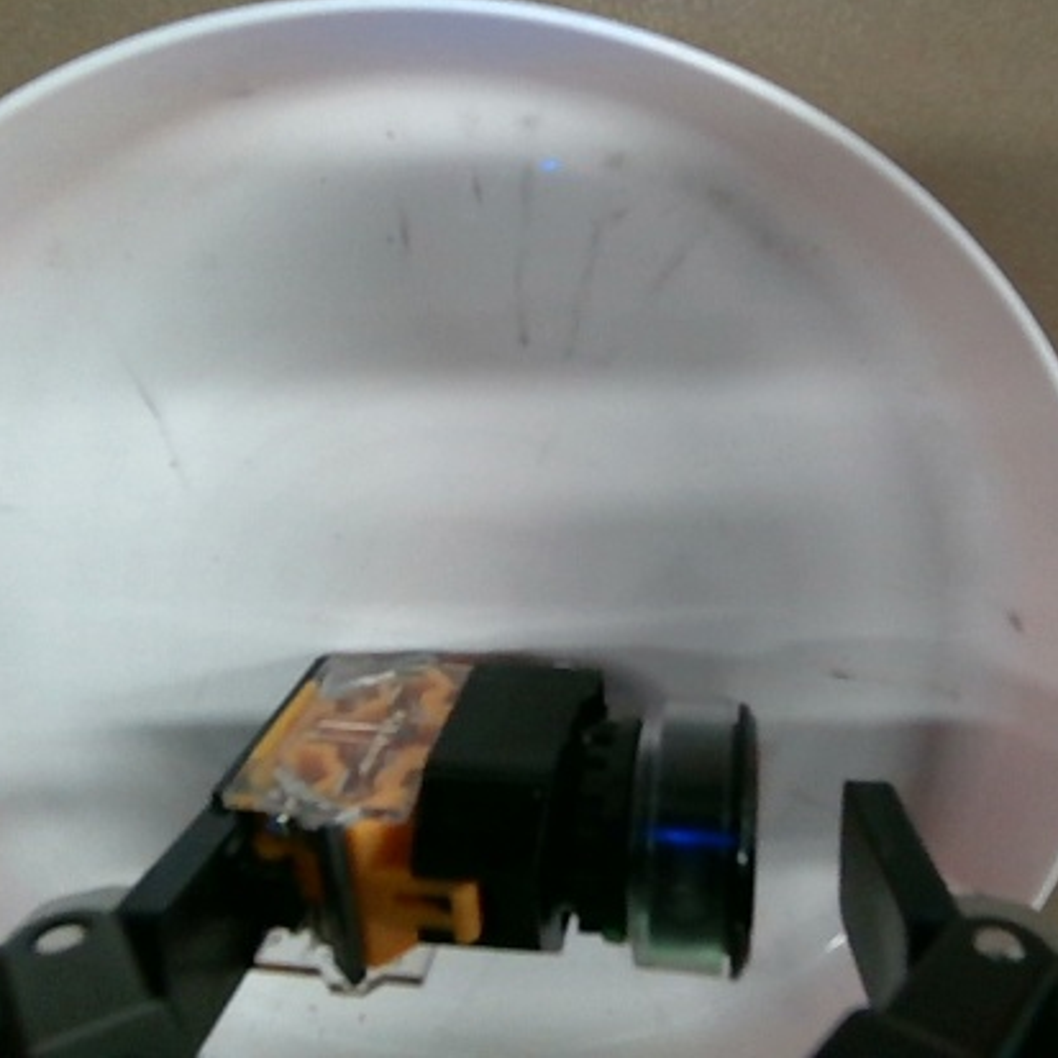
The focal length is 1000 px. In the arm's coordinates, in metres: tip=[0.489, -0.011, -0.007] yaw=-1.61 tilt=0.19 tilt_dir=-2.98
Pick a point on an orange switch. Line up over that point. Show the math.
Orange switch: at (498, 833)
Spot straight below the gripper: (573, 808)
Offset right in the image ≈ -0.008 m
Offset up in the image ≈ 0.027 m (measured in the arm's xy plane; from this camera angle, the point appears below the landing spot)
Image right, in the arm's axes = (cos(yaw), sin(yaw)) = (cos(-1.61), sin(-1.61)) = (-0.039, -0.999)
Image up, in the arm's axes = (-sin(yaw), cos(yaw)) = (0.999, -0.039)
Move = offset right × image right + offset up × image up = -0.008 × (-0.039, -0.999) + 0.027 × (0.999, -0.039) = (0.027, 0.007) m
Target = tip + move = (0.489, -0.011) + (0.027, 0.007) = (0.516, -0.004) m
Distance to move = √(0.027² + 0.007²) = 0.028 m
Already lined up (within 0.02 m)? 0.028 ≥ 0.02, so no
